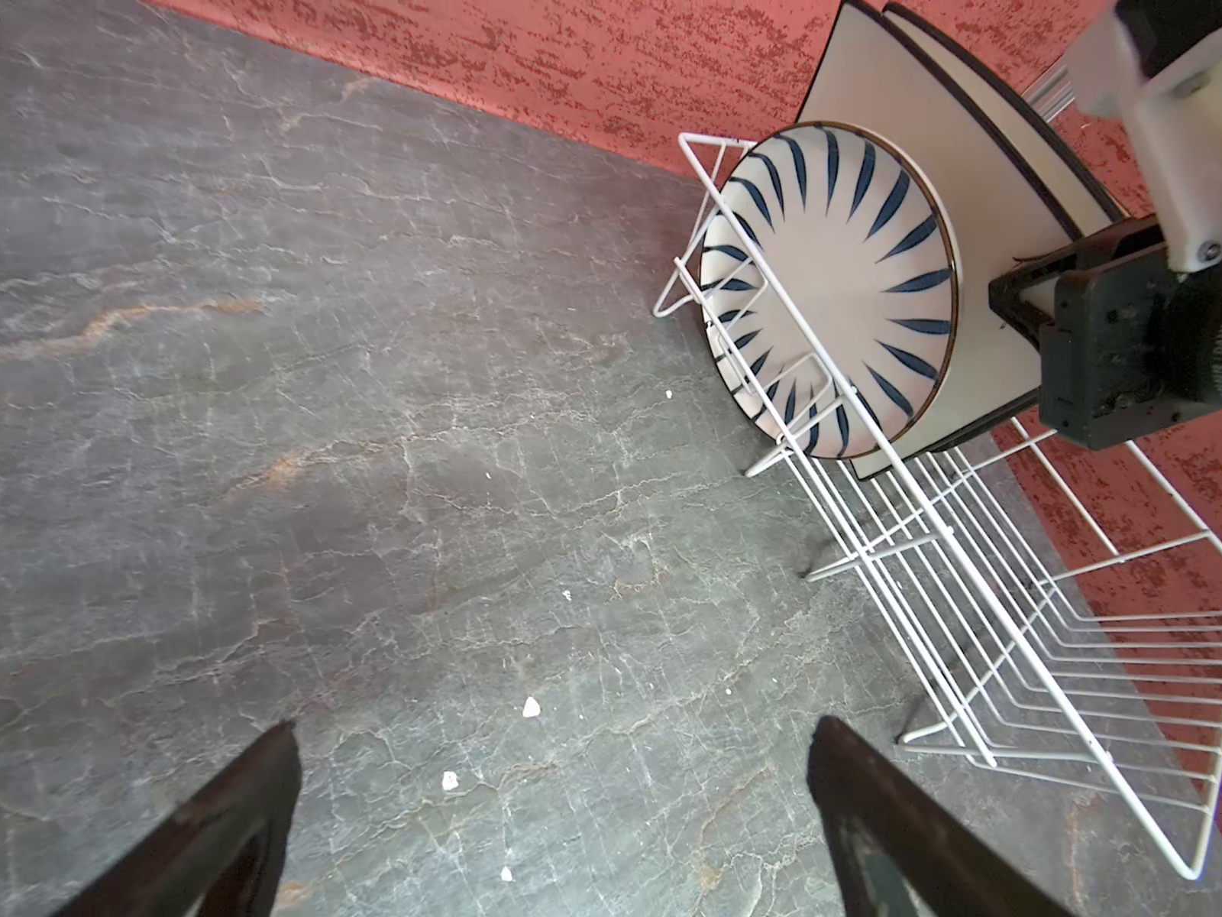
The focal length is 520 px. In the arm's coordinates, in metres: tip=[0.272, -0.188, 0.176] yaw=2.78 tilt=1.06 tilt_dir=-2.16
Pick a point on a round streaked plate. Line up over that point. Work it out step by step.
Round streaked plate: at (837, 208)
Going straight down, the gripper lands at: (401, 780)
Error right in the picture ≈ 0.190 m
Error up in the picture ≈ 0.272 m
Picture right, in the arm's axes = (cos(yaw), sin(yaw)) = (cos(2.78), sin(2.78)) = (-0.935, 0.354)
Picture up, in the arm's axes = (-sin(yaw), cos(yaw)) = (-0.354, -0.935)
Move = error right × picture right + error up × picture up = 0.190 × (-0.935, 0.354) + 0.272 × (-0.354, -0.935) = (-0.274, -0.187) m
Target = tip + move = (0.272, -0.188) + (-0.274, -0.187) = (-0.002, -0.375) m
Length of the move = √((-0.274)² + (-0.187)²) = 0.332 m
Lined up to begin with (within 0.02 m)? 0.332 ≥ 0.02, so no
